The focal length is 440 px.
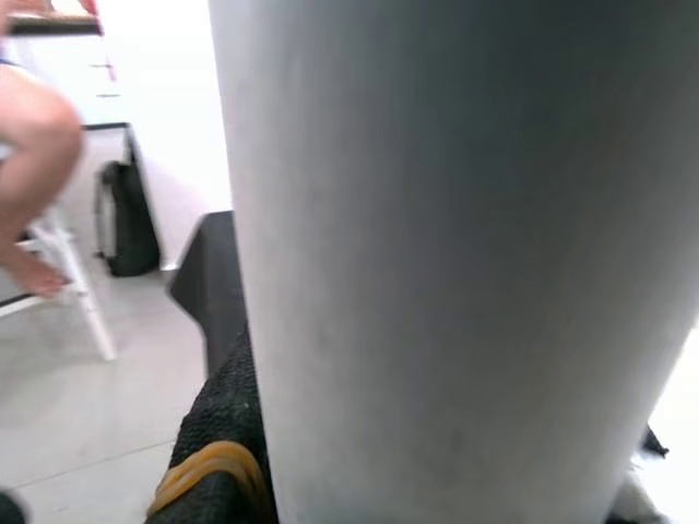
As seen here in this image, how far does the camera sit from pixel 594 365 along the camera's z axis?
5.0cm

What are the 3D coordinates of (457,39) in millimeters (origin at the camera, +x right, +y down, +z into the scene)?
(10, -19, 38)

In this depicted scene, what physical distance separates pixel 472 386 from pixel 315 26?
0.04m

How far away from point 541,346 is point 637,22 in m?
0.03

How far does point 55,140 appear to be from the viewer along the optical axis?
841 millimetres

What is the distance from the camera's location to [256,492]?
6.1cm

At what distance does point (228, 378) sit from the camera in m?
0.07

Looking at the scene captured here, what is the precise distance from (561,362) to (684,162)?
0.078 ft

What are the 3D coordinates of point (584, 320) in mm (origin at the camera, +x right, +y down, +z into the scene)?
(26, 7, 47)

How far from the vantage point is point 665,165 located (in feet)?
0.14

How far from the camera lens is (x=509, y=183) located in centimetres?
4.2

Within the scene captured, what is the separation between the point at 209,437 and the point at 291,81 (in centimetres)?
4.8

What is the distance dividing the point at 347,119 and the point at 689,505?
6.9 cm

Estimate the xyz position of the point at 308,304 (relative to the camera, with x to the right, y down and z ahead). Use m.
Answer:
(-0.005, 0.006, 0.054)

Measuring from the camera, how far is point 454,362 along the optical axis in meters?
0.05

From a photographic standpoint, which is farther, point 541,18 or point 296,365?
point 296,365

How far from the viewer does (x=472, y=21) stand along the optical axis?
0.04 meters

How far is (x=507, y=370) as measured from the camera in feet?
0.16
